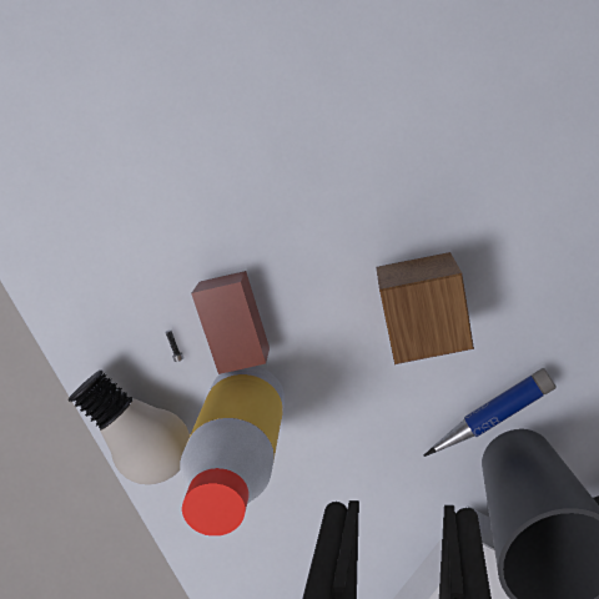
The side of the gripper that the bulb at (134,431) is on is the left.
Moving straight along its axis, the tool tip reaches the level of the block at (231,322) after 26.1cm.
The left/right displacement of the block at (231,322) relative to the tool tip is 10.4cm to the left.
